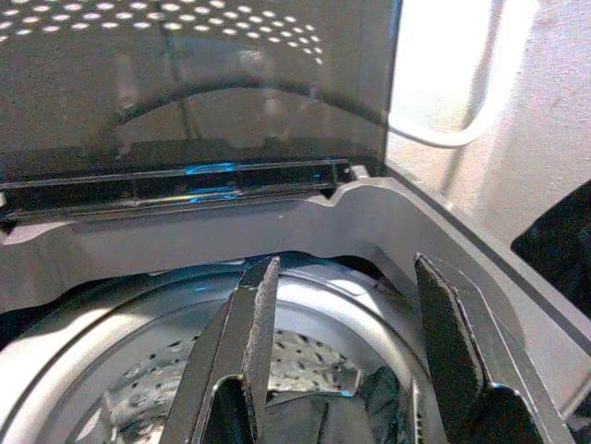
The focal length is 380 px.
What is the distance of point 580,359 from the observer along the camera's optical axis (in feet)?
0.75

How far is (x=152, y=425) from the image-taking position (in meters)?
0.48

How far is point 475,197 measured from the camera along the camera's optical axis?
0.75m

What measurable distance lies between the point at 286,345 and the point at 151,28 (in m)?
0.41

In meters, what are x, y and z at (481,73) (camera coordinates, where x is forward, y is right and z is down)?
(0.614, 0.308, -0.239)

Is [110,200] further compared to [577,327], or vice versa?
[110,200]

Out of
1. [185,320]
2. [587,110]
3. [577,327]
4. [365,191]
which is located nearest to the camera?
[577,327]

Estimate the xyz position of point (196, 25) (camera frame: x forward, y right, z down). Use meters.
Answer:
(0.315, -0.084, -0.163)

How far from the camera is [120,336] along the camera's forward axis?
408 mm

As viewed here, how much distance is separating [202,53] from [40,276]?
0.24 meters

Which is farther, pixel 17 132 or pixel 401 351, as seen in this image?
pixel 401 351

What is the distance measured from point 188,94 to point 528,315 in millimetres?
326

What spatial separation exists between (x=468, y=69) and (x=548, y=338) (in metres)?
0.51

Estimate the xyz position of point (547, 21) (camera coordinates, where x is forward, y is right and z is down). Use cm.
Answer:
(63.5, 43.0, -33.6)

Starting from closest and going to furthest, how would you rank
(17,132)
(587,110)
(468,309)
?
(468,309) < (17,132) < (587,110)

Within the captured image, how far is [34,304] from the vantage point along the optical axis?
33.7cm

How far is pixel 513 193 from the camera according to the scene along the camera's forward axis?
71.8cm

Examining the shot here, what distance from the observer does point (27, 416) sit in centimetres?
31.9

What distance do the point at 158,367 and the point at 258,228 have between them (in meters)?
0.25

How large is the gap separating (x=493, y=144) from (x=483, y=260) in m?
0.49

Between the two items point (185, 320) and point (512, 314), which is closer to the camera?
point (512, 314)

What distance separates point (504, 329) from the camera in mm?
75

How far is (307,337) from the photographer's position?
49.6cm
